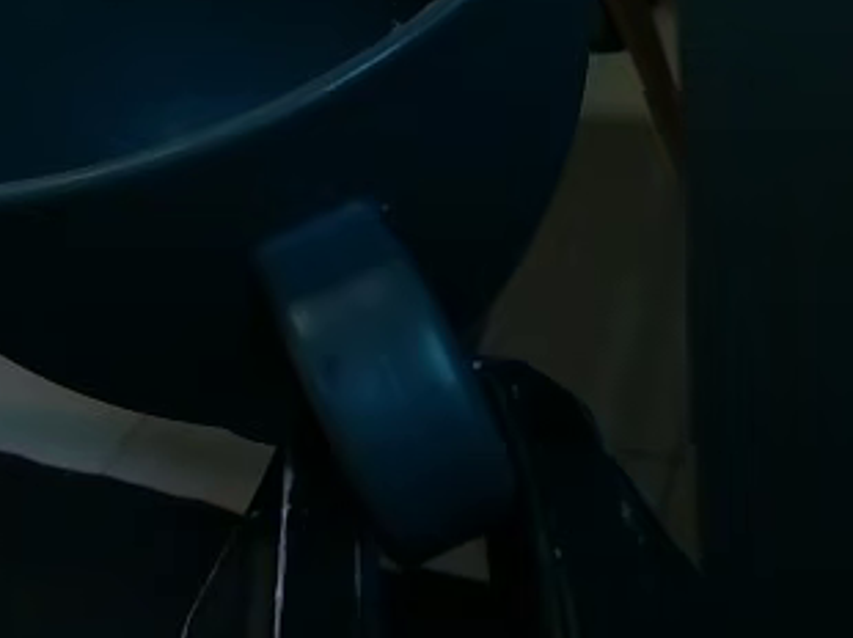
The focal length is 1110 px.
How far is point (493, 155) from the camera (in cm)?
10.3
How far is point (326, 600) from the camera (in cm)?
7.5
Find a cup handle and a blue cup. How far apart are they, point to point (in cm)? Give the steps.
Cup handle: at (389, 375), depth ≈ 7.9 cm
Blue cup: at (345, 97), depth ≈ 8.8 cm
Offset in the image plane ≈ 2.1 cm
Depth offset = 8.8 - 7.9 = 0.9 cm
Total distance = √(offset in the image plane² + depth offset²) = √(2.1² + 0.9²) = 2.3 cm
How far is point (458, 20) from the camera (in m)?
0.090
